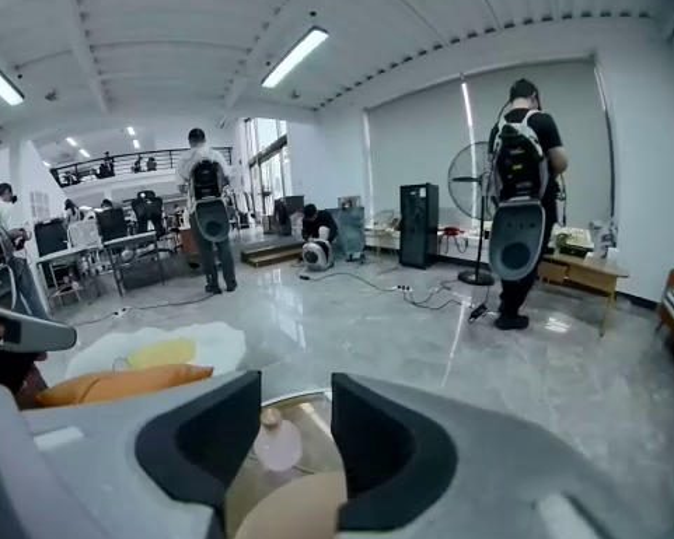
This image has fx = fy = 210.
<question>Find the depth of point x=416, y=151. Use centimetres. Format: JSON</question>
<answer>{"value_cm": 289.4}</answer>
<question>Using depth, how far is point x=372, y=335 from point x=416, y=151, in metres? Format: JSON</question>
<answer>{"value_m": 2.827}</answer>
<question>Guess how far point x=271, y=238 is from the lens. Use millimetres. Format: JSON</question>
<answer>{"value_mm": 4273}</answer>
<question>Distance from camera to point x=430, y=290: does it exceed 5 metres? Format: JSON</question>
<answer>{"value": false}</answer>
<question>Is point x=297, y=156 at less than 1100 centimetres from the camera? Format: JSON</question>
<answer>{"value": true}</answer>
